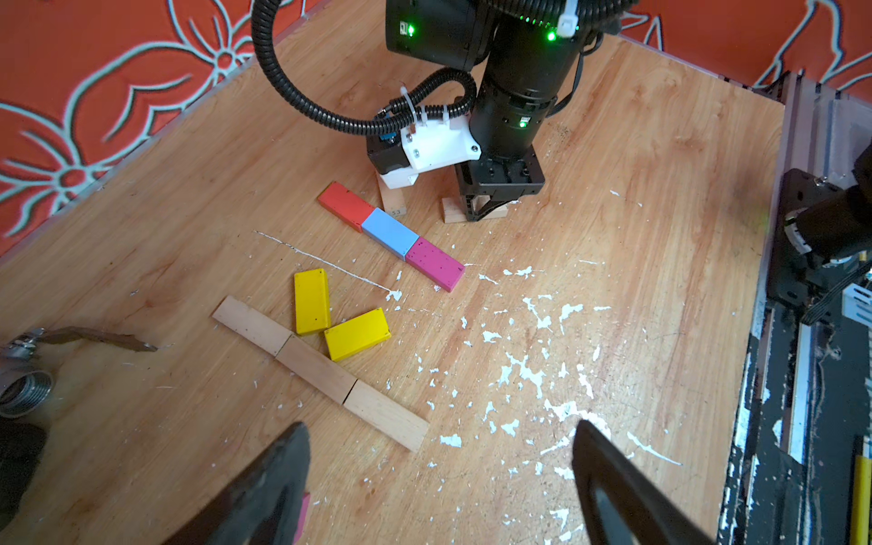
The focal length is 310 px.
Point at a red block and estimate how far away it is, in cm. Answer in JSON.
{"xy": [347, 205], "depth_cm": 34.6}
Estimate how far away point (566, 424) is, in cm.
28.5
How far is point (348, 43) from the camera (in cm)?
46.9
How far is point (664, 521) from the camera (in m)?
0.060
